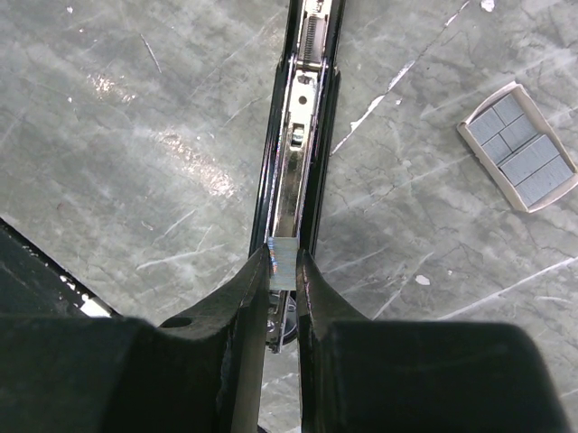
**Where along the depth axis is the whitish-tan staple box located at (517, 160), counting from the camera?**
approx. 17.2 cm

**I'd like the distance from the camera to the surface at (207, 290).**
approx. 20.4 cm

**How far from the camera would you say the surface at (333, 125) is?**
approx. 18.3 cm

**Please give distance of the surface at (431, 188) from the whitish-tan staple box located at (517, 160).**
approx. 4.2 cm

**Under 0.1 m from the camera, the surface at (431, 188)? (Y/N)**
N

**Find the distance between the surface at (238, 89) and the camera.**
approx. 18.4 cm

